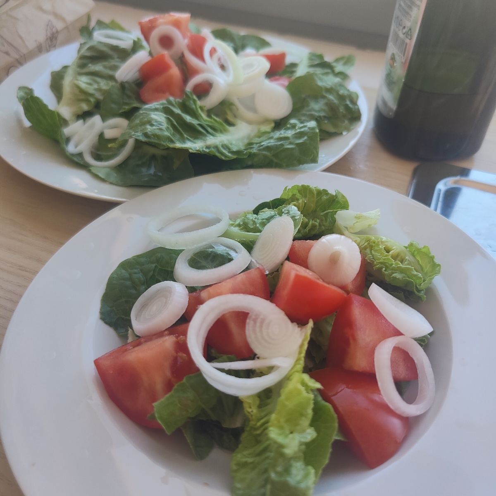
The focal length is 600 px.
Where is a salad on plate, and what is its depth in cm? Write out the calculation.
Position in the image: (191, 101)
Endpoints: (20, 101), (357, 99)
Size in pixels = √((357 − 20)² + (101 − 99)²) = 337 px
True size ≈ 24.3 cm
Depth = focal length × true size / size in pixels = 600 × 24.3 / 337 = 43.3 cm
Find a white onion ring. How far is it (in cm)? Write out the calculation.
Position in the image: (201, 332)
Endpoints: (213, 298), (248, 394)
Size in pixels = √((248 − 213)² + (394 − 298)²) = 102 px
True size ≈ 4.3 cm
Depth = focal length × true size / size in pixels = 600 × 4.3 / 102 = 25.3 cm
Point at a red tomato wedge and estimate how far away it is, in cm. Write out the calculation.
Position in the image: (146, 371)
Endpoints: (112, 400), (187, 327)
Size in pixels = √((187 − 112)² + (400 − 327)²) = 105 px
True size ≈ 4.5 cm
Depth = focal length × true size / size in pixels = 600 × 4.5 / 105 = 25.7 cm
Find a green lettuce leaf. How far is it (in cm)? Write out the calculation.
Position in the image: (396, 263)
Endpoints: (334, 229), (429, 283)
Size in pixels = √((429 − 334)² + (283 − 229)²) = 109 px
True size ≈ 5.5 cm
Depth = focal length × true size / size in pixels = 600 × 5.5 / 109 = 30.3 cm
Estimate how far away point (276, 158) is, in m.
0.372
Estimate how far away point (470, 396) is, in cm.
25.4
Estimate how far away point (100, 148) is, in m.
0.409
